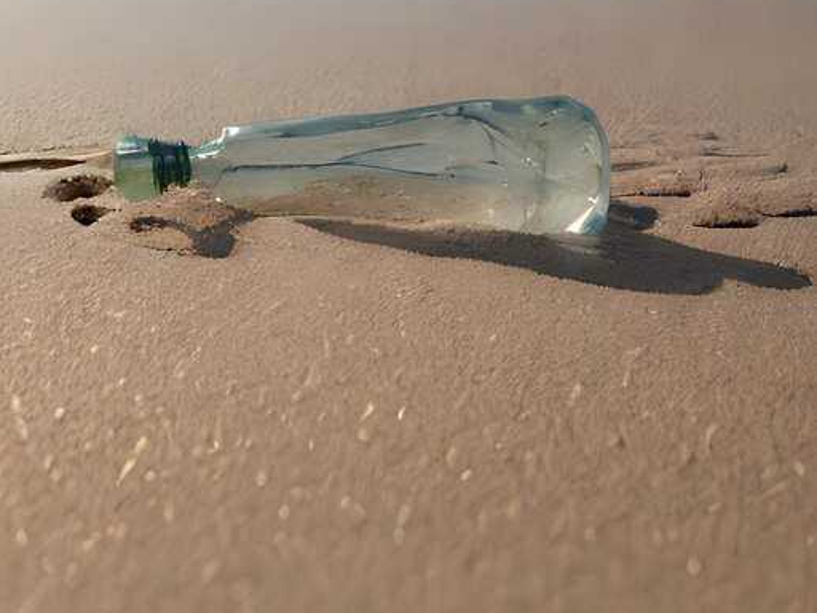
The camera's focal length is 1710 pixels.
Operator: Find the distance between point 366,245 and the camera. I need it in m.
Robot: ~0.715m
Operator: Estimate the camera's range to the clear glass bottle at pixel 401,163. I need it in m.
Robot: ~0.752m
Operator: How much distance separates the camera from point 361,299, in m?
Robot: ~0.665m
